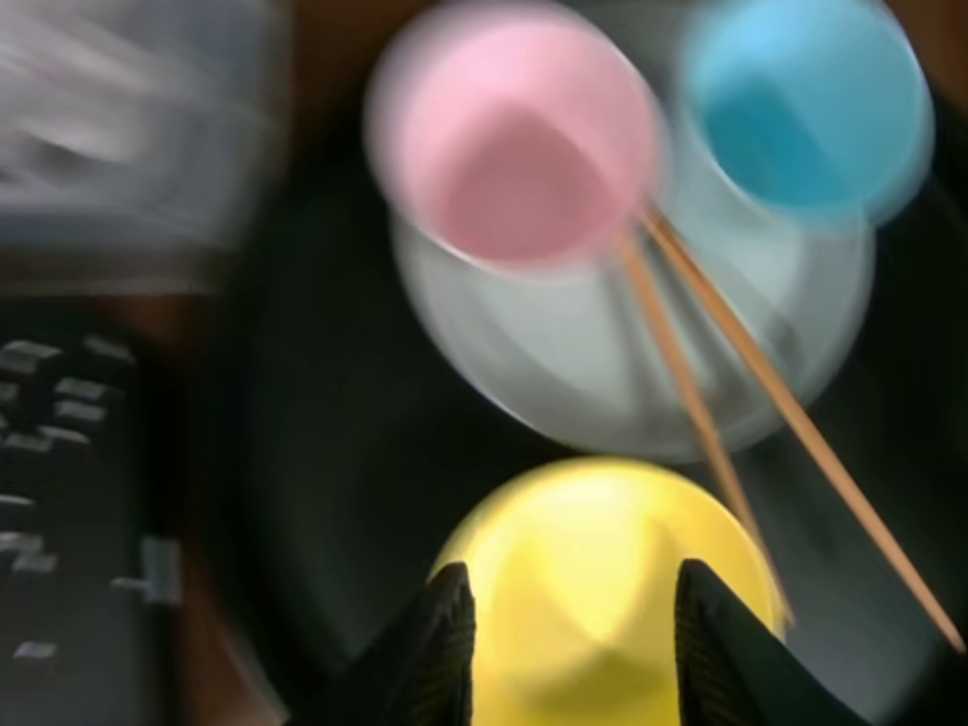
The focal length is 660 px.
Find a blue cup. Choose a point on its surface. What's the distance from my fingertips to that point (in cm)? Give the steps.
Where the fingertips would meet: at (574, 596), depth ≈ 9.5 cm
Blue cup: at (805, 119), depth ≈ 21.8 cm
Ahead = object depth - fingertip depth = 21.8 - 9.5 = 12.3 cm
Right of the fingertips ≈ 7.6 cm
Down from the fingertips ≈ -11.6 cm
Total distance = √(ahead² + right² + down²) = √(12.3² + 7.6² + (-11.6)²) = 18.5 cm
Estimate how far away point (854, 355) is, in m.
0.29
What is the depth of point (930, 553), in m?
0.29
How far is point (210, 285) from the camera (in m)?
0.26
